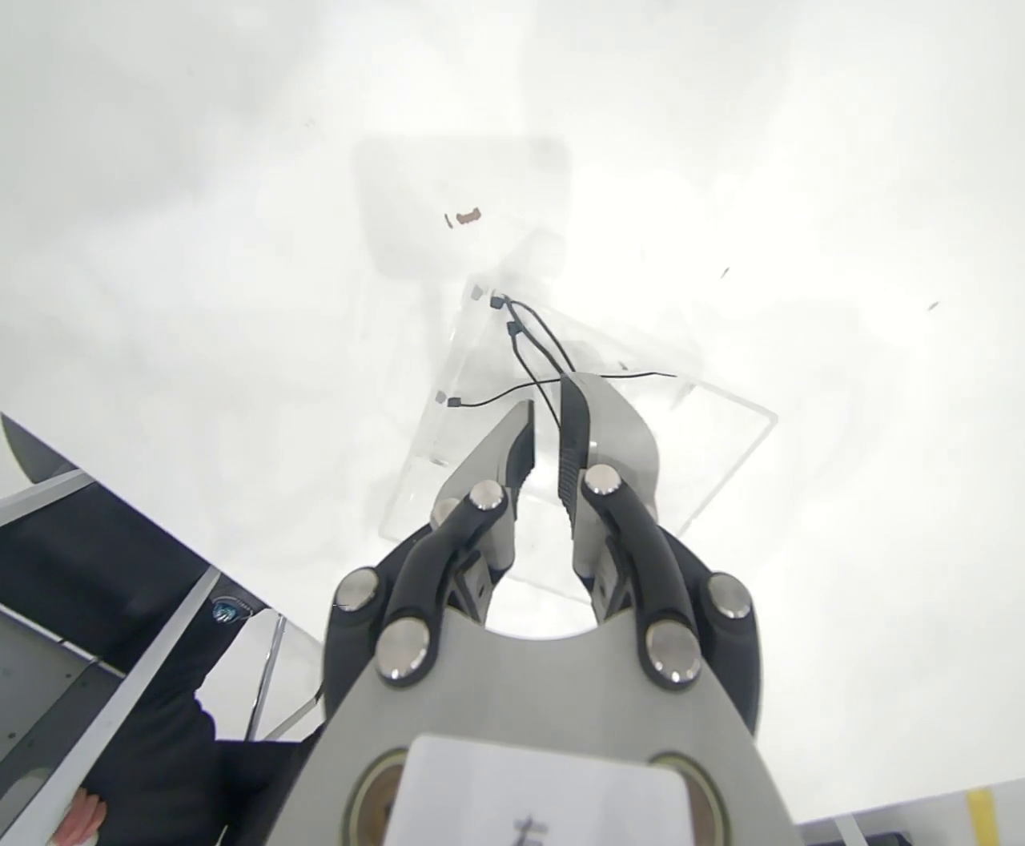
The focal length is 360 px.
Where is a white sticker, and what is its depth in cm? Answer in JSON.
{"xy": [464, 791], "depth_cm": 4.3}
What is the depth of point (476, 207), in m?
0.12
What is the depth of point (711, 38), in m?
0.10
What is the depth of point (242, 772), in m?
0.66
